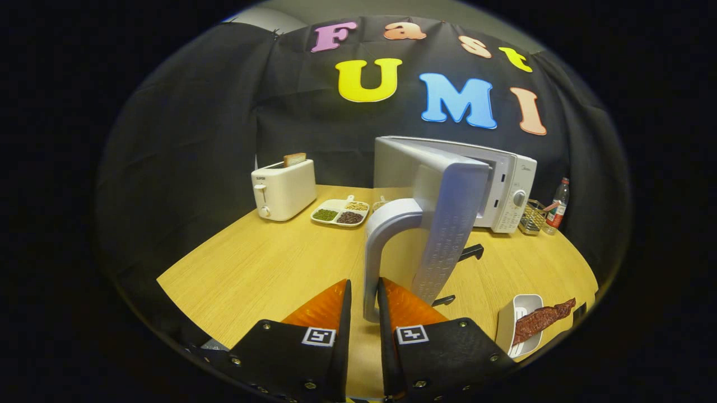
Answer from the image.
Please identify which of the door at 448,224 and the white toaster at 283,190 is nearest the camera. the door
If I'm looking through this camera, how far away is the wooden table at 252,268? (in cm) approximately 28.3 cm
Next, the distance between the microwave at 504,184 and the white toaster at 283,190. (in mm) approximately 542 mm
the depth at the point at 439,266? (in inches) approximately 4.5 in
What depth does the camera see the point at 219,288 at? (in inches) approximately 8.5 in
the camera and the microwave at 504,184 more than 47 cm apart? no
